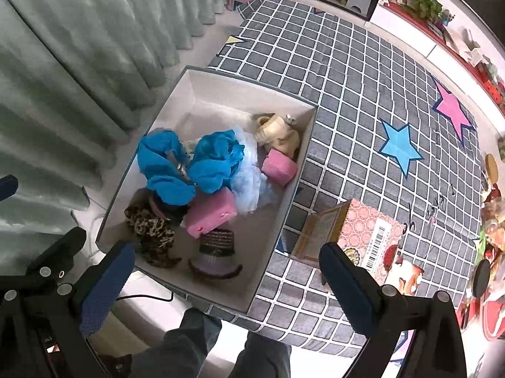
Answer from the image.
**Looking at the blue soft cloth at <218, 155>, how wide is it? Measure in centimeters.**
6.2

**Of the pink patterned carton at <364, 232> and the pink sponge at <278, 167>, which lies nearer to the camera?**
pink patterned carton

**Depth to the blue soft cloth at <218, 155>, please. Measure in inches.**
10.1

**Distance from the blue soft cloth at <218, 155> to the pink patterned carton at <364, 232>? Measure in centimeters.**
17.9

